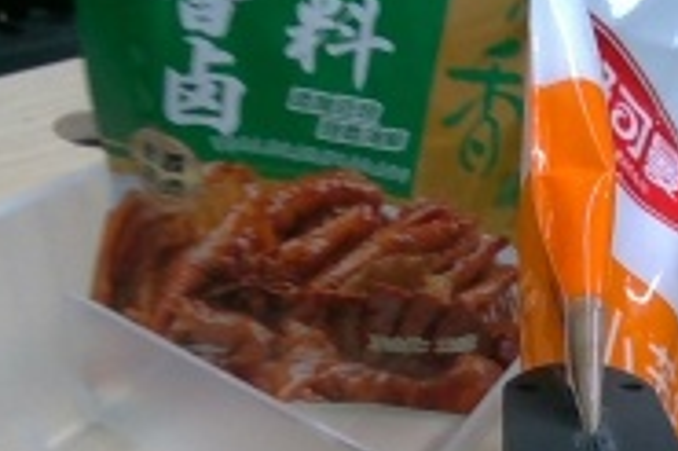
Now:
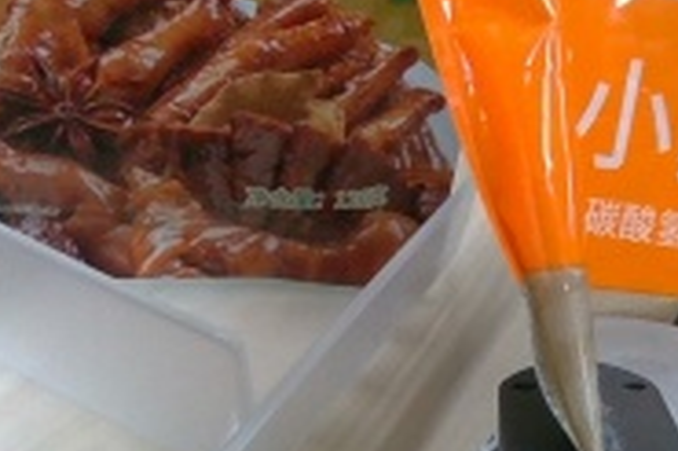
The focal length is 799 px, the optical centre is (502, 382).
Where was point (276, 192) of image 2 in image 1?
[393, 339]
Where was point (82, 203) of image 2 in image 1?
[246, 345]
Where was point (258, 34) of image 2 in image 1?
[397, 230]
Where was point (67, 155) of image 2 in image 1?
[245, 312]
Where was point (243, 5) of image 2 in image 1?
[388, 210]
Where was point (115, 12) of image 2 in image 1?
[299, 216]
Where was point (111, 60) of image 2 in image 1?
[289, 247]
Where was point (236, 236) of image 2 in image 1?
[356, 371]
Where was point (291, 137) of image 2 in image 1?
[410, 300]
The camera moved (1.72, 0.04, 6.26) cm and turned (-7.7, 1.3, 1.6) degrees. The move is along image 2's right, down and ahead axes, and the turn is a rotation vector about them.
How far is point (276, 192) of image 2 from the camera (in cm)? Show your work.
In image 1: (393, 339)
Lens distortion: small
Without the rotation = (393, 339) rotated by (7.7, -1.3, -1.6) degrees = (370, 233)
Shift in x = 370 - 276 = 94 px
Pixels from centre = 370 - 502 = -132 px
Depth = (focal length × move right - pixels from centre × move ahead) / shift = (799 × 1.72 - (-132) × 6.26) / 94 = (1374.28 - (-826.32)) / 94 = 2200.6 / 94 = 23.4 cm
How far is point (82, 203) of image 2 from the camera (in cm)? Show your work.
In image 1: (246, 345)
Lens distortion: small
Without the rotation = (246, 345) rotated by (7.7, -1.3, -1.6) degrees = (219, 243)
Shift in x = 219 - 82 = 137 px
Pixels from centre = 219 - 502 = -283 px
Depth = (focal length × move right - pixels from centre × move ahead) / shift = (799 × 1.72 - (-283) × 6.26) / 137 = (1374.28 - (-1771.58)) / 137 = 3145.86 / 137 = 23.0 cm
